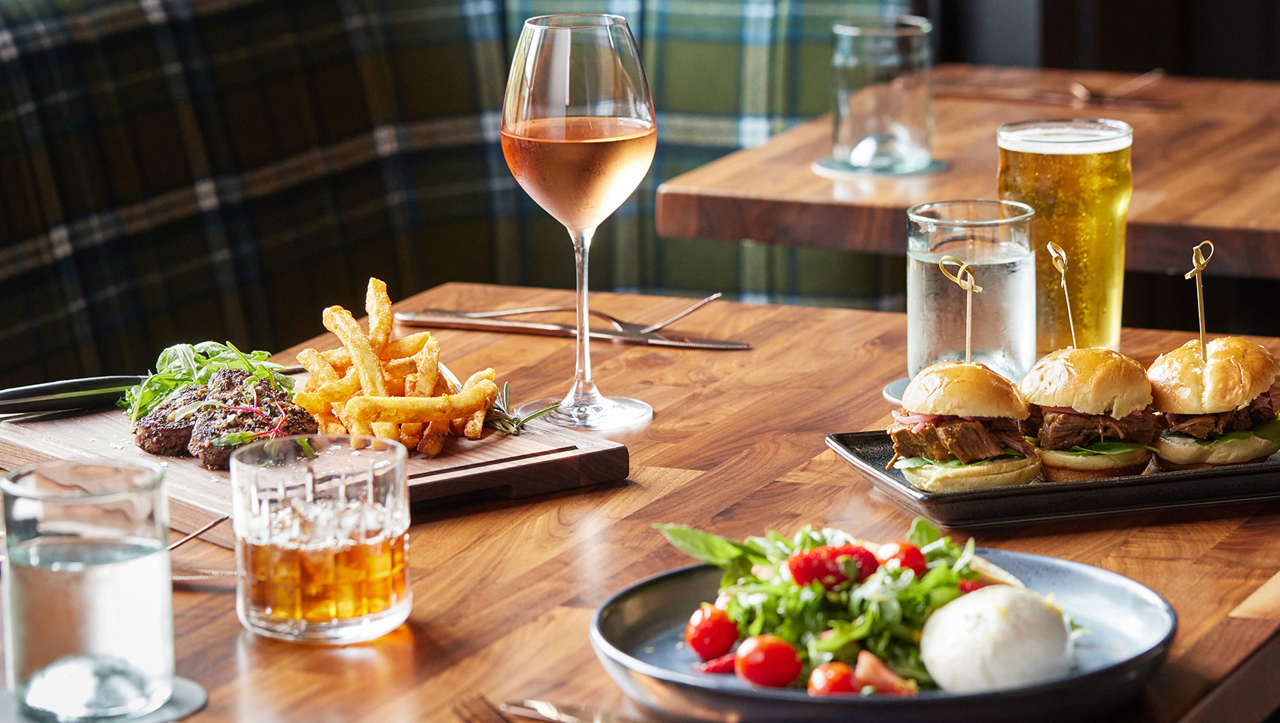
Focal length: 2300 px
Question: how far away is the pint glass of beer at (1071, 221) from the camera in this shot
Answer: 1.31 m

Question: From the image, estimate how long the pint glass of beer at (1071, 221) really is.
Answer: 0.13 m

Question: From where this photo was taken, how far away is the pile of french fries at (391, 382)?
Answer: 1.15 m

